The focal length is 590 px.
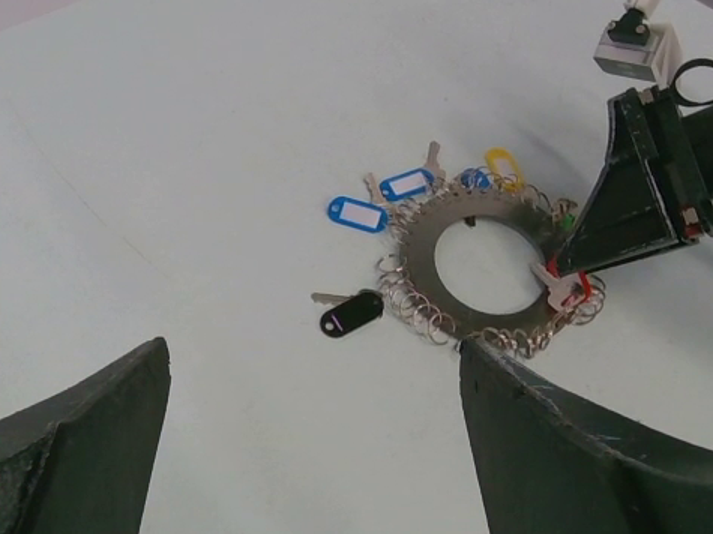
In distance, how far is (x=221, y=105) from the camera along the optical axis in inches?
20.90

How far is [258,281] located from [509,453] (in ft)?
1.104

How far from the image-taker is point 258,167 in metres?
0.495

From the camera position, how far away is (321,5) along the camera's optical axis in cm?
62.7

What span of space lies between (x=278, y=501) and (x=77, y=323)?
0.620 ft

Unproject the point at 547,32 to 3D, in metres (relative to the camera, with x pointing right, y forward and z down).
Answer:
(0.198, 0.630, -0.245)

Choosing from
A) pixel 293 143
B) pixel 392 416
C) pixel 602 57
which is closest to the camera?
pixel 392 416

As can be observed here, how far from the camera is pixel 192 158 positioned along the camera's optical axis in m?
0.494

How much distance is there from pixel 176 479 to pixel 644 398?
12.45 inches

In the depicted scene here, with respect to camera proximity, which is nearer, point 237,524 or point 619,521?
point 619,521

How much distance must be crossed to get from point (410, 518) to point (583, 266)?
20.7 centimetres

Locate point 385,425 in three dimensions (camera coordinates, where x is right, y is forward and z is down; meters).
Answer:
(0.018, 0.382, 0.104)

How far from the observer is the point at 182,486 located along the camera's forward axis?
348mm

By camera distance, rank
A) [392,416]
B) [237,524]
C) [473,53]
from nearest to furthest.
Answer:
1. [237,524]
2. [392,416]
3. [473,53]

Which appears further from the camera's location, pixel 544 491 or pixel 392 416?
pixel 392 416

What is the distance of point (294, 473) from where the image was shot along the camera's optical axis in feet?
1.179

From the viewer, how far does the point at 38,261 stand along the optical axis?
0.425 metres

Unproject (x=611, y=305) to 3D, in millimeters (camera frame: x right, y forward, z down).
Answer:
(190, 449, 29)

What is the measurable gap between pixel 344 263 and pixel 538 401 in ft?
1.145

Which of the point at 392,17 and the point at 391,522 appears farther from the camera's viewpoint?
the point at 392,17

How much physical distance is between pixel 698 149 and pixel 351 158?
255mm

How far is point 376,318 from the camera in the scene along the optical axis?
0.424m

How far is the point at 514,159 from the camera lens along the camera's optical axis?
1.720 feet
